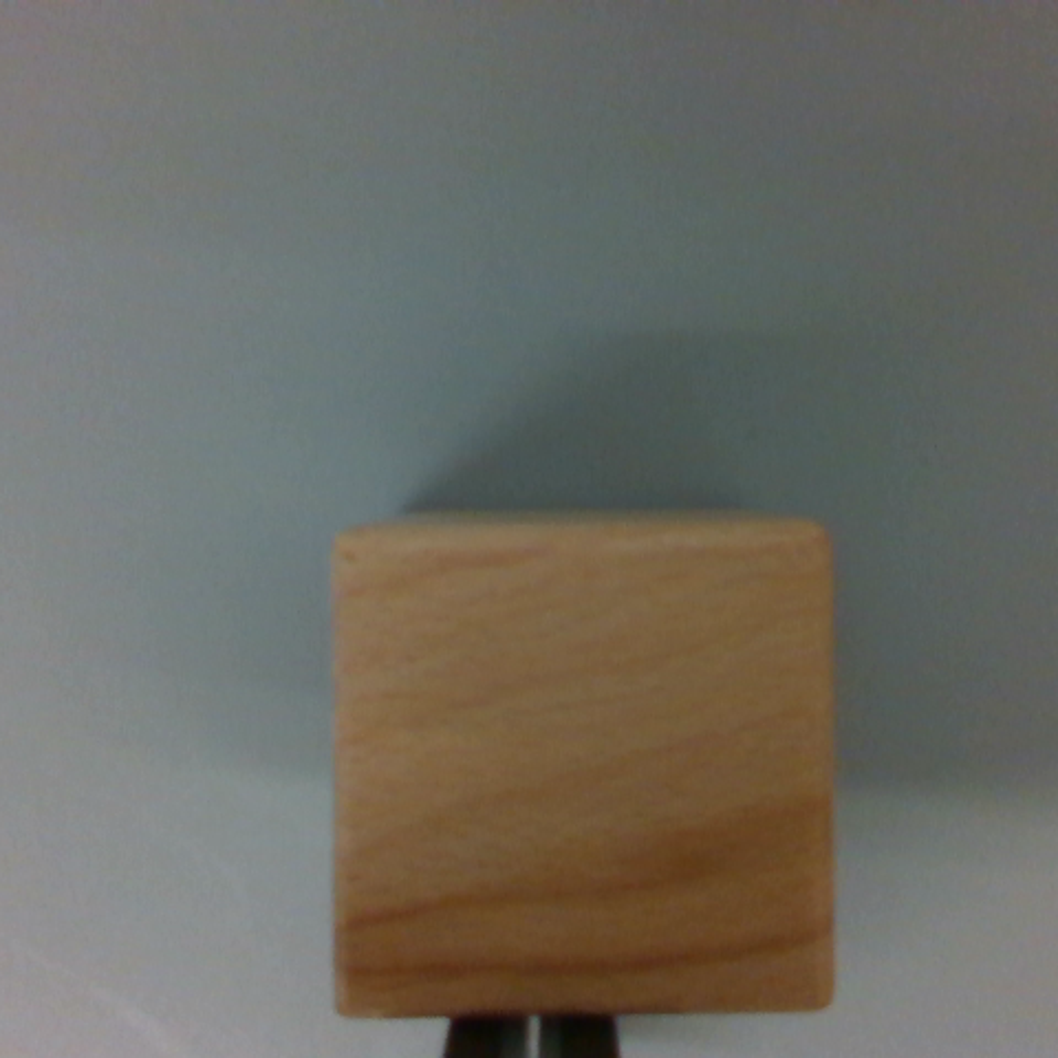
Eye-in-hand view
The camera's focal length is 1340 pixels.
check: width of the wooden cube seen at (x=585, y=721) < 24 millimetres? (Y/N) N
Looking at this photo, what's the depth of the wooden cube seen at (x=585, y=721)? The wooden cube seen at (x=585, y=721) sits about 11.4 centimetres away.
